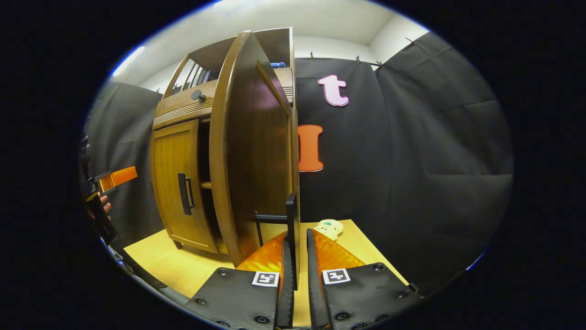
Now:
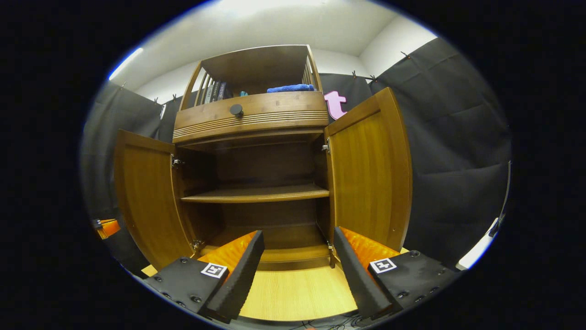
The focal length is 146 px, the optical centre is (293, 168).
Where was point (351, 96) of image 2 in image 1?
[353, 82]
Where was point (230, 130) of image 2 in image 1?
[192, 115]
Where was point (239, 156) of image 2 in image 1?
hidden
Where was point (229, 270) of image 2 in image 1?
on the gripper
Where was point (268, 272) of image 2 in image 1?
hidden
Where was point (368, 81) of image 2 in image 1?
[374, 67]
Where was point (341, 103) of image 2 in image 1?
[340, 88]
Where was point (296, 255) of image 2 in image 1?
hidden
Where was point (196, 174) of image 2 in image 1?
hidden
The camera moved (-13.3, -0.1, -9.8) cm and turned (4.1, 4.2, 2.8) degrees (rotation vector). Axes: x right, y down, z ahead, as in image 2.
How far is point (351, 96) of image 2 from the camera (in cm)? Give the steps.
In image 1: (353, 82)
Lens distortion: too large to triangulate
Estimated depth ~ 97.4 cm
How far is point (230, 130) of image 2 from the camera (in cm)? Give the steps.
In image 1: (192, 115)
Lens distortion: too large to triangulate
Estimated depth ~ 42.2 cm
